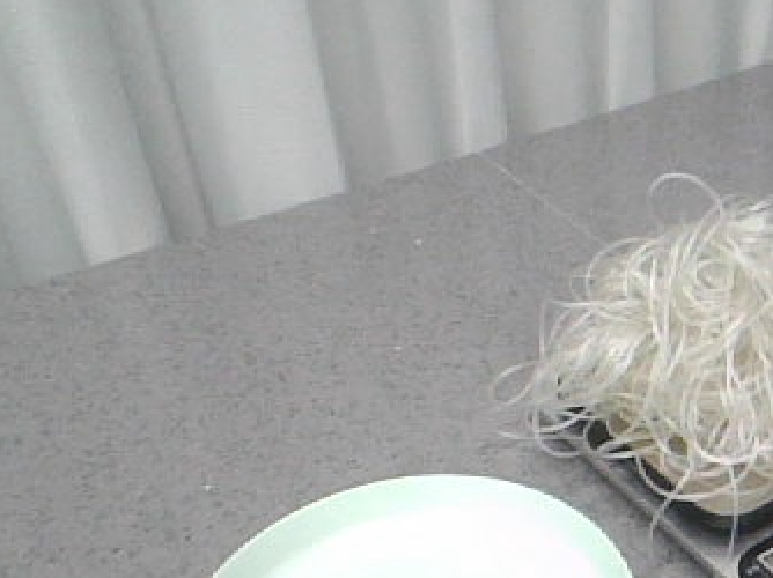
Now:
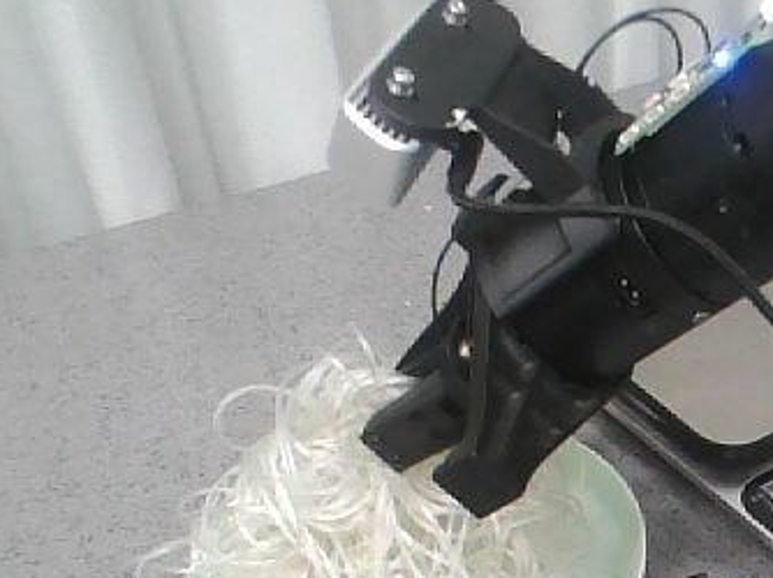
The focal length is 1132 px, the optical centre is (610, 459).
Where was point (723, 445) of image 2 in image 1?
[720, 513]
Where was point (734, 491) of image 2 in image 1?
[730, 562]
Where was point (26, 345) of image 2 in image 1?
[10, 394]
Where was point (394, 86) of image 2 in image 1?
moved
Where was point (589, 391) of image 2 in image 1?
moved
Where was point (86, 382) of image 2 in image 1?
[71, 435]
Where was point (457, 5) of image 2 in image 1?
moved
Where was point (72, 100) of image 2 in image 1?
[56, 138]
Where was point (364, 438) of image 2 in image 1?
moved
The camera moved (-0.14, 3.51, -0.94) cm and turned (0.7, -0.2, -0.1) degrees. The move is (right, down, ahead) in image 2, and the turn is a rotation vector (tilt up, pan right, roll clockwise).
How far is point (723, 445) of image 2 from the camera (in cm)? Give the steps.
Match in image 1: (720, 513)
Lens distortion: small
Without the rotation = (720, 513) rotated by (-0.7, 0.2, 0.1) degrees = (724, 527)
Parallax in y = 527 - 445 = 82 px
Pixels from centre = 527 - 459 = 68 px
Depth = (focal length * move down - pixels from centre * move ahead) / parallax = (1132 * 3.51 - 68 * (-0.94)) / 82 = (3973.32 - (-63.92)) / 82 = 4037.24 / 82 = 49.2 cm
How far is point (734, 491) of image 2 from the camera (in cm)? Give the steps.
Match in image 1: (730, 562)
Lens distortion: small
Without the rotation = (730, 562) rotated by (-0.7, 0.2, 0.1) degrees = (734, 576)
Parallax in y = 576 - 491 = 85 px
Pixels from centre = 576 - 459 = 117 px
Depth = (focal length * move down - pixels from centre * move ahead) / parallax = (1132 * 3.51 - 117 * (-0.94)) / 85 = (3973.32 - (-109.98)) / 85 = 4083.3 / 85 = 48.0 cm
